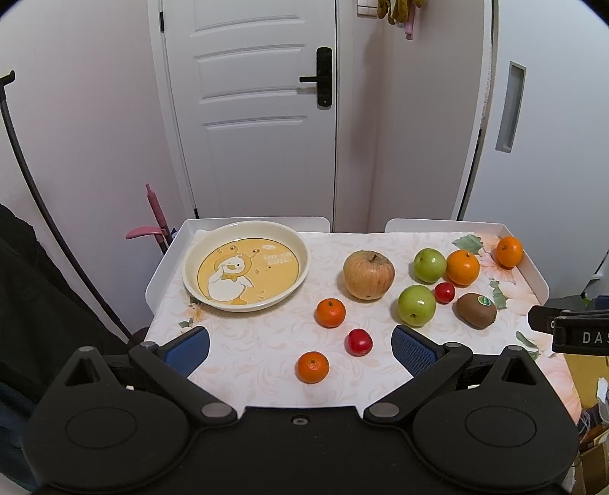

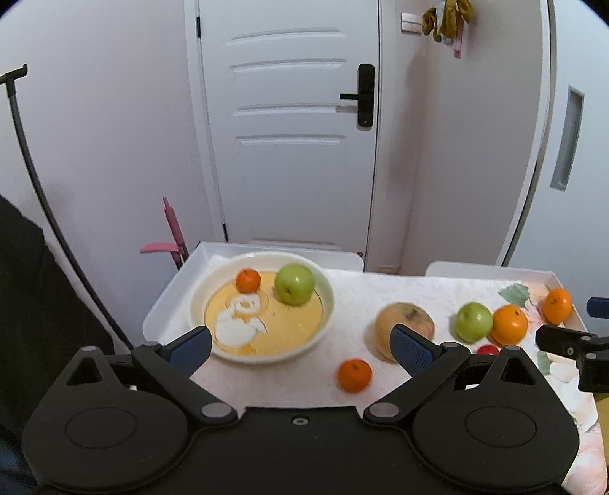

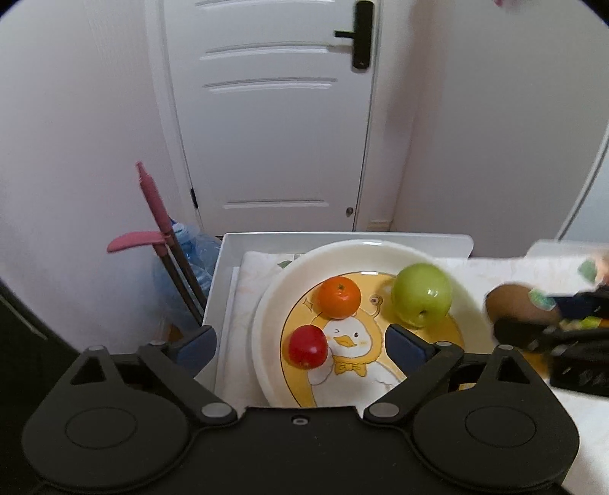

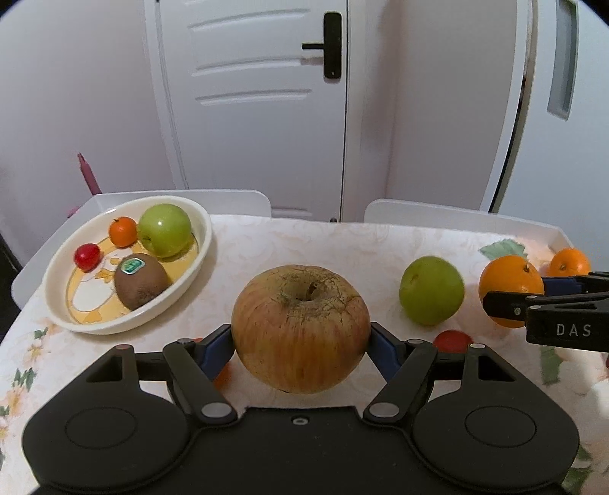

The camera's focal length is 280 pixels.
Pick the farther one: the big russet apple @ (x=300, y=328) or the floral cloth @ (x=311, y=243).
floral cloth
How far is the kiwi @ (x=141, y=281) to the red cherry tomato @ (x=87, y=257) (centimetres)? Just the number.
11.8
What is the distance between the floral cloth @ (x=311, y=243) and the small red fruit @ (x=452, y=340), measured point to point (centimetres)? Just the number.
16.7
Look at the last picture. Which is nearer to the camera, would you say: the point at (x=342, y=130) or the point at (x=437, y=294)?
point at (x=437, y=294)
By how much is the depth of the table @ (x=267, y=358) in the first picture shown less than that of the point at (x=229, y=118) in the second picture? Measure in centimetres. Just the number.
79.1
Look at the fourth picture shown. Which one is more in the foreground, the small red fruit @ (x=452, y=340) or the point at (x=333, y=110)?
small red fruit @ (x=452, y=340)
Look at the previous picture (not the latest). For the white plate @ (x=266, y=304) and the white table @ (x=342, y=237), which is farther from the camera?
white table
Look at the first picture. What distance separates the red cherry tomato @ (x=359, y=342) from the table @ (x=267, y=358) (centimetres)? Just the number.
11.4
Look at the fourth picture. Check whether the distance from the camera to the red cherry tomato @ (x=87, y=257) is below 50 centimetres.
yes
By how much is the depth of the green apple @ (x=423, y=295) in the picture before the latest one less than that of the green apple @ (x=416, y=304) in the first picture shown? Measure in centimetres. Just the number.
13.4
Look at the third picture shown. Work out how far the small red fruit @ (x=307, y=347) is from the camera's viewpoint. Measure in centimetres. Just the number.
19.8
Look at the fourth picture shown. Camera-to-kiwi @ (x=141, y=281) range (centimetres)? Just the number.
20.0
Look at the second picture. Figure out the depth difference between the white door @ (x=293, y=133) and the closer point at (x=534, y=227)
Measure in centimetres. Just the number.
73.3
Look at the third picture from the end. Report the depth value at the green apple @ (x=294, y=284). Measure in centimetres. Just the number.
36.6
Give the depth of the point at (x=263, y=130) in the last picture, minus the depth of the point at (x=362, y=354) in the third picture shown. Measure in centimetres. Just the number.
85.5
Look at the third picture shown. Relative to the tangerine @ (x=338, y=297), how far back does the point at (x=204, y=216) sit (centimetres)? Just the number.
109.3
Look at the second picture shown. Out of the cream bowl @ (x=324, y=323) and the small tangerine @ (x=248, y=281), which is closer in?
cream bowl
